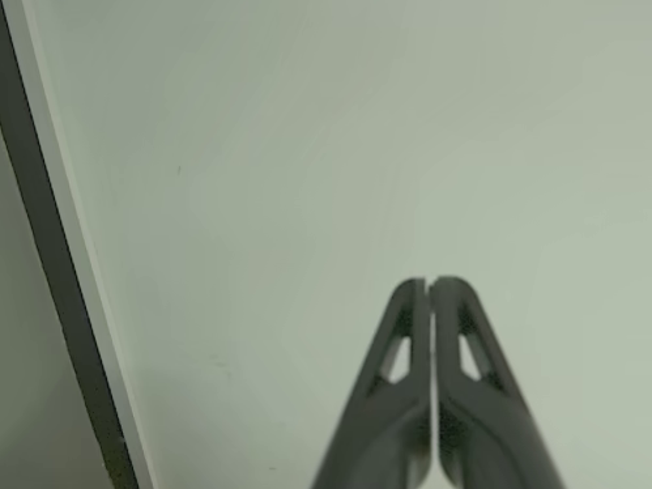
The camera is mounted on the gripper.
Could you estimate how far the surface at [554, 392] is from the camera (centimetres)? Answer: 83.5 cm
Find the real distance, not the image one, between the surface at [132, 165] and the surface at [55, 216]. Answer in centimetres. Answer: 12.2 cm
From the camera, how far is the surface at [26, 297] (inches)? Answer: 32.7 in
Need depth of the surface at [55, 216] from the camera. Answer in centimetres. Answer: 81.6 cm
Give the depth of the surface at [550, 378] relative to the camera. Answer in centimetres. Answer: 82.7 cm
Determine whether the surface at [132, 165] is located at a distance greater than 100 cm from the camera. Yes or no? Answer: No
